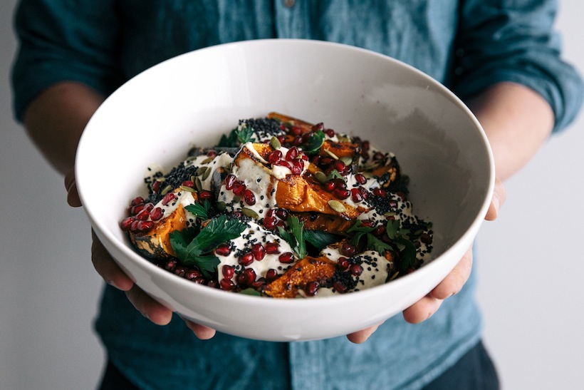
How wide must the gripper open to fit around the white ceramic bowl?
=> 29.3 cm
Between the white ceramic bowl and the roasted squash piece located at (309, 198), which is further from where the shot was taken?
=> Looks like the white ceramic bowl.
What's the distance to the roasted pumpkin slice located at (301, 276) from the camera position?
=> Looks like 49.8 cm.
